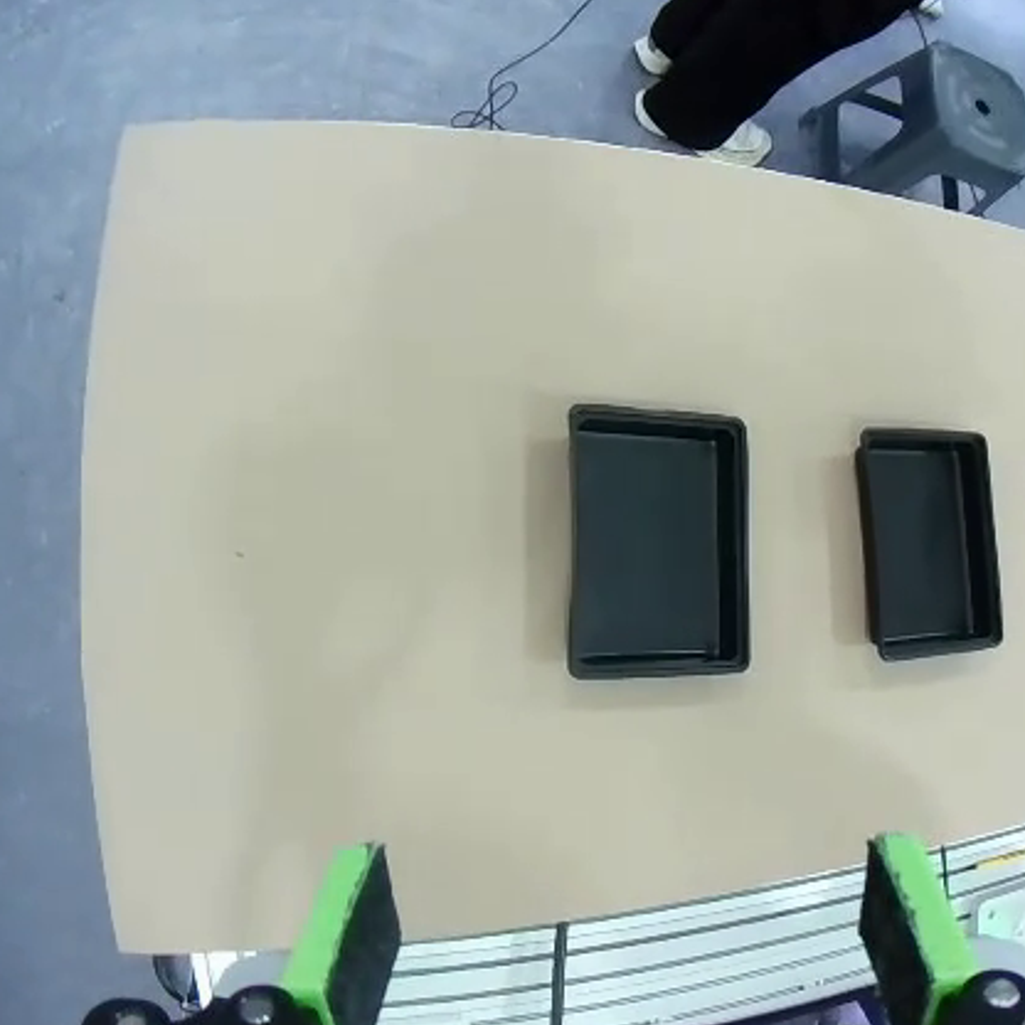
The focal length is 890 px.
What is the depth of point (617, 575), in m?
0.643
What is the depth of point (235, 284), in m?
0.550
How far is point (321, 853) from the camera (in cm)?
56.3
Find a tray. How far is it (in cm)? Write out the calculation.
Pixel: (659, 604)
Edge pixels: (575, 542), (745, 542)
Size in pixels = 745 - 575 = 170 px
Real size: about 12.8 cm
Distance = focal length * real size / size in pixels = 890 * 12.8 / 170 = 67.0 cm
